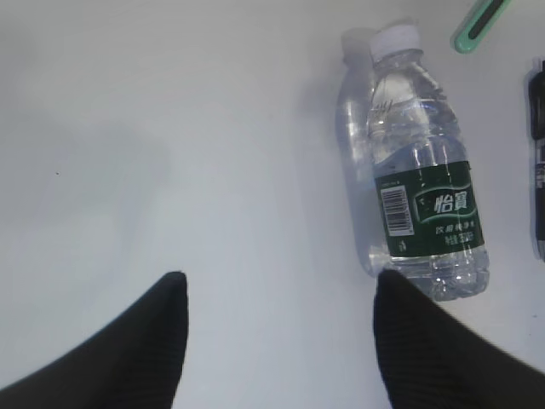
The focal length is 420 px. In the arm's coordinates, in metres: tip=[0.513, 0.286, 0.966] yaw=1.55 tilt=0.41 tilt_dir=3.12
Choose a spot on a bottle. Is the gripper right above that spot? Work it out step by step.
Bottle: pixel (421, 165)
Going straight down, the gripper lands at: (276, 242)
Error right in the image ≈ 0.088 m
Error up in the image ≈ 0.054 m
Image right, in the arm's axes = (cos(yaw), sin(yaw)) = (cos(1.55), sin(1.55)) = (0.021, 1.000)
Image up, in the arm's axes = (-sin(yaw), cos(yaw)) = (-1.000, 0.021)
Move = error right × image right + error up × image up = 0.088 × (0.021, 1.000) + 0.054 × (-1.000, 0.021) = (-0.052, 0.089) m
Goal = tip + move = (0.513, 0.286) + (-0.052, 0.089) = (0.461, 0.375) m
Distance to move = √((-0.052)² + 0.089²) = 0.103 m
Lined up (within 0.02 m)? 0.103 ≥ 0.02, so no
